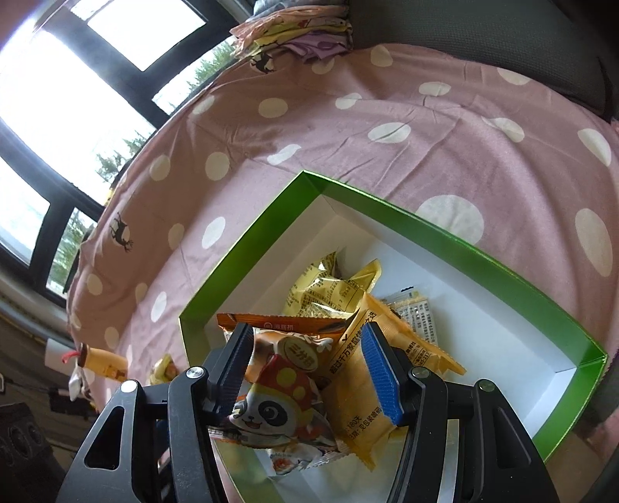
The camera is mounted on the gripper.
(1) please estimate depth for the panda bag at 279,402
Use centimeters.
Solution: The camera is 10.2 centimeters from the panda bag at 279,402.
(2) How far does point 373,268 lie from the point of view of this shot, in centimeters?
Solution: Around 17.5 centimeters.
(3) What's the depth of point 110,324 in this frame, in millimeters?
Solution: That's 527 millimeters.
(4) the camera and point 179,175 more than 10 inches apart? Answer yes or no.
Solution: yes
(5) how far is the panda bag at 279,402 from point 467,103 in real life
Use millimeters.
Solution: Somewhere around 447 millimeters.
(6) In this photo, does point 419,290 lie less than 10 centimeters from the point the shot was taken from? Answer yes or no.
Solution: no
